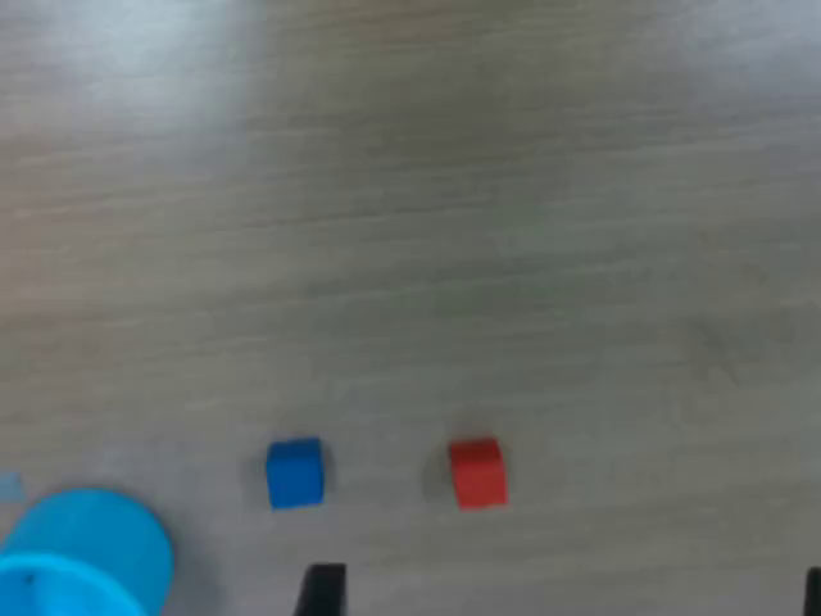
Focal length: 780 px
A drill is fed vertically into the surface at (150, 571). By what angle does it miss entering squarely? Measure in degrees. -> 85°.
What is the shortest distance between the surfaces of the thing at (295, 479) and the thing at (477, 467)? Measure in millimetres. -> 64mm.
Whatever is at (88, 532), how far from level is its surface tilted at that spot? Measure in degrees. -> 84°.
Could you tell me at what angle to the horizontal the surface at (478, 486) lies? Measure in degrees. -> 2°.
